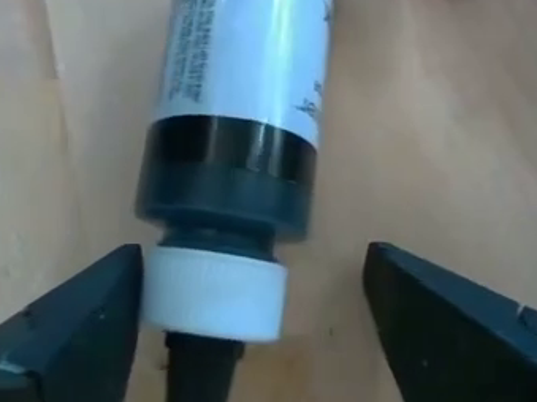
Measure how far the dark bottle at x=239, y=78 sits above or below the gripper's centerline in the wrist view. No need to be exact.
4 centimetres up.

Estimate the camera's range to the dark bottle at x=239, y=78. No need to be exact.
9 centimetres.

